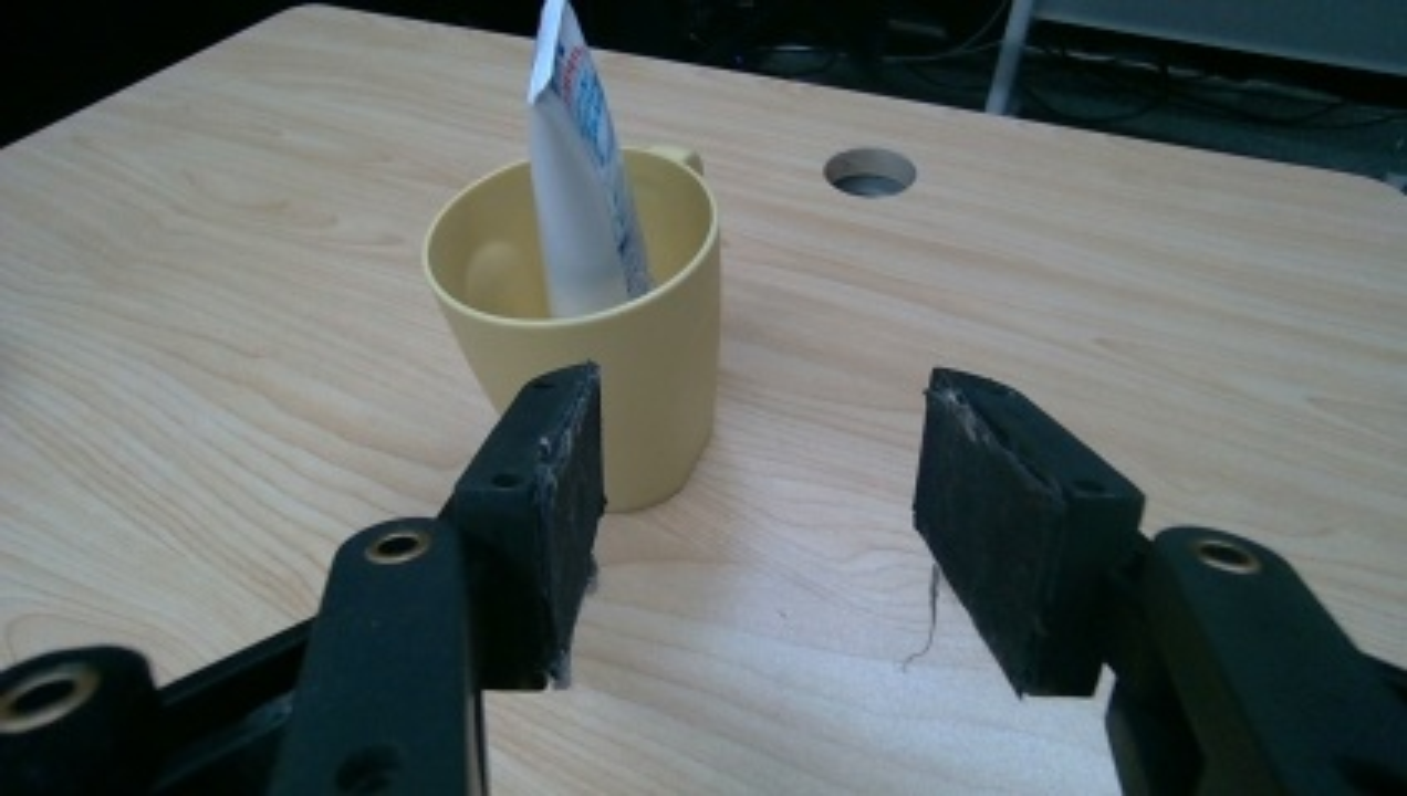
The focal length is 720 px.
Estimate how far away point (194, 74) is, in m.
0.546
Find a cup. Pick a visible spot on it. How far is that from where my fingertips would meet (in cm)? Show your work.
Where the fingertips would meet: at (759, 439), depth ≈ 11.2 cm
Cup: at (648, 339), depth ≈ 19.4 cm
Forward = object depth − fingertip depth = 19.4 − 11.2 = 8.2 cm
Right of the fingertips ≈ -2.3 cm
Down from the fingertips ≈ -2.2 cm
Distance = √(forward² + right² + down²) = √(8.2² + (-2.3)² + (-2.2)²) = 8.8 cm
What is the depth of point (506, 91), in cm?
48.9
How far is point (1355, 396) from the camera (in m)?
0.273
